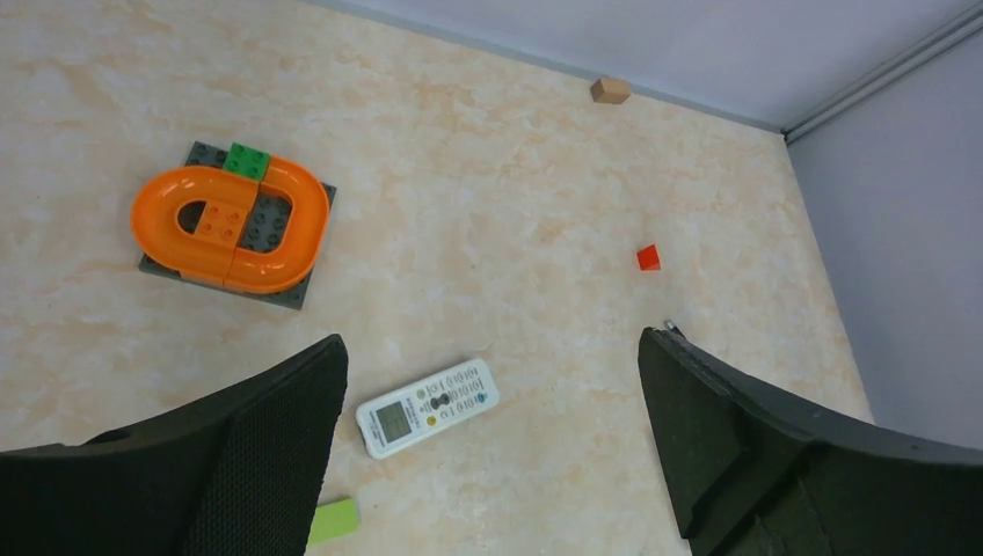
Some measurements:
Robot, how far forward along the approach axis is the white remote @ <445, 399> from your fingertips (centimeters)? 13 cm
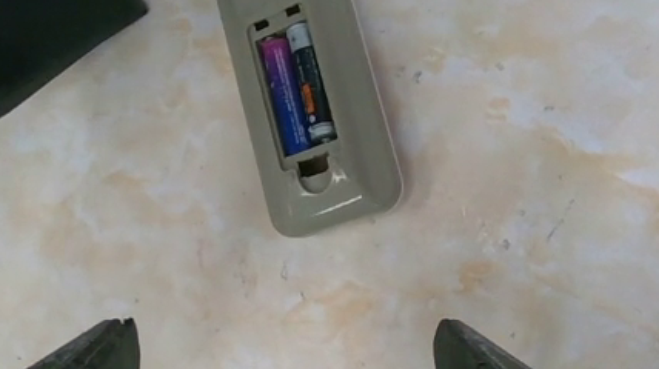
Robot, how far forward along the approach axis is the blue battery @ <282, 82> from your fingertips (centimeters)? 12 cm
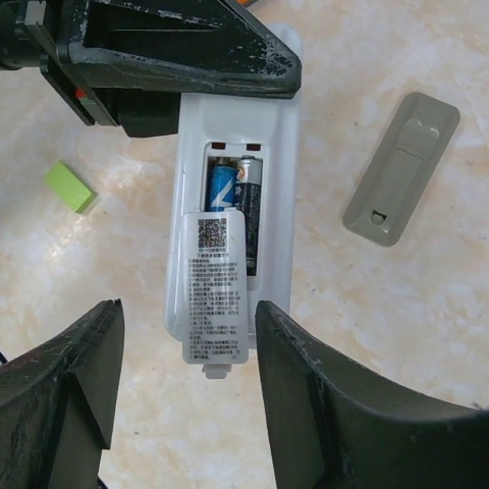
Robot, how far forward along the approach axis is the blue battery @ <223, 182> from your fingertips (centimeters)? 5 cm
